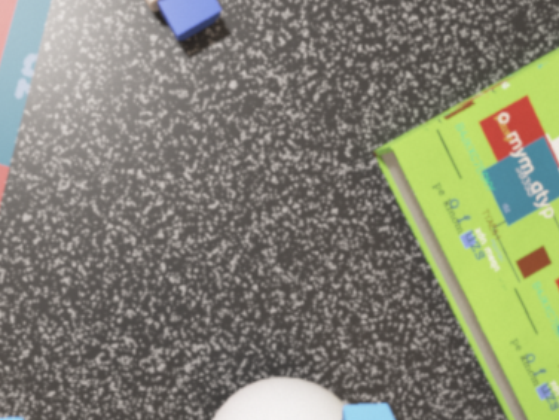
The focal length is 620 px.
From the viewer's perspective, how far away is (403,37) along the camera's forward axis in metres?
0.24

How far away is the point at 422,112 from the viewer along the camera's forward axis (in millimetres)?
246

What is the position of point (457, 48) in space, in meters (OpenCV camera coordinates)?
(0.067, -0.060, 0.248)

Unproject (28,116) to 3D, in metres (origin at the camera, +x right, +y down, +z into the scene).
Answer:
(-0.090, -0.033, 0.222)

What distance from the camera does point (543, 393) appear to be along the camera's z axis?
0.759ft

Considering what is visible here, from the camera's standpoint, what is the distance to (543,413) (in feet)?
0.76

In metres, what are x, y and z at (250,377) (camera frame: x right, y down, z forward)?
(-0.011, 0.064, 0.235)

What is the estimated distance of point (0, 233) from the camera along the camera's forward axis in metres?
0.22

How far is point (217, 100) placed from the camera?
0.765ft

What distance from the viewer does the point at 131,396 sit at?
227 millimetres

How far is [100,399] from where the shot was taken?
0.23 metres

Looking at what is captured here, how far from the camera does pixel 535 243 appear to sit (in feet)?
0.76
